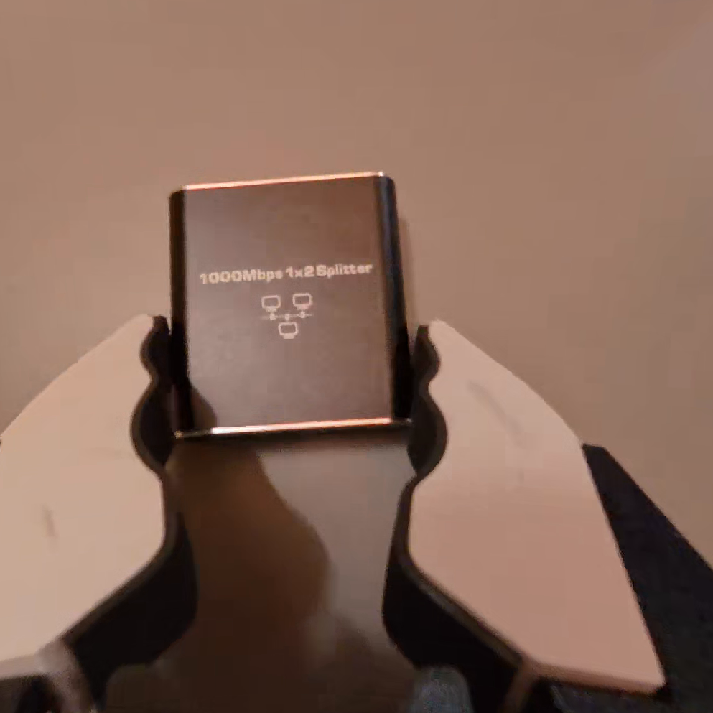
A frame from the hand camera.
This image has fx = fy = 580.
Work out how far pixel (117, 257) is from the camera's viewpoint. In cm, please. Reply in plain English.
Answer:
The depth of pixel (117, 257) is 14.9cm.
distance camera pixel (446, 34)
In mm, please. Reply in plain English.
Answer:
The range from the camera to pixel (446, 34) is 162mm.
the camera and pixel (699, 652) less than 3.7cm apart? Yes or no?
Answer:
no
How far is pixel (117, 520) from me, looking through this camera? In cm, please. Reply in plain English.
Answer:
The depth of pixel (117, 520) is 7.3cm.
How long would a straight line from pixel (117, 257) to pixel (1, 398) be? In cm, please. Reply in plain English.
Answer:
The vector from pixel (117, 257) to pixel (1, 398) has a length of 4.8cm.
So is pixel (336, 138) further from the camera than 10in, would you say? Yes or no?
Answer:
no
